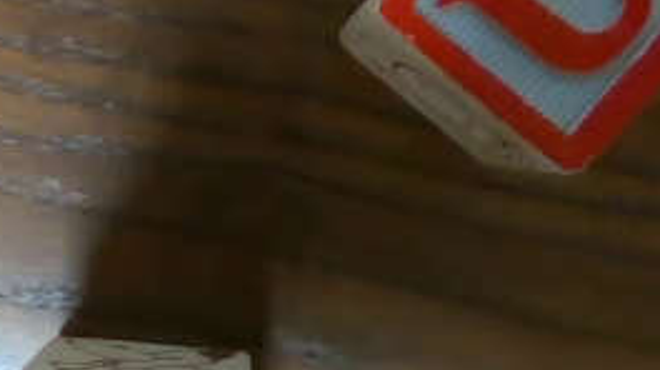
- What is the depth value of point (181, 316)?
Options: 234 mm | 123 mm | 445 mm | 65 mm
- 123 mm
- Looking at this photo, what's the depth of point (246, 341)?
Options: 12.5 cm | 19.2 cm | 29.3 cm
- 12.5 cm
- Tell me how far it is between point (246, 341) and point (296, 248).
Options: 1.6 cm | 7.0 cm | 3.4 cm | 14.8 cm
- 1.6 cm
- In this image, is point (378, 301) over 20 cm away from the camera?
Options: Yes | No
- No
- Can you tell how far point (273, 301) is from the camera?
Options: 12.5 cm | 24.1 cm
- 12.5 cm
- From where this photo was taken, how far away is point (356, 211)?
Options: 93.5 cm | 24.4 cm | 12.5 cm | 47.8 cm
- 12.5 cm
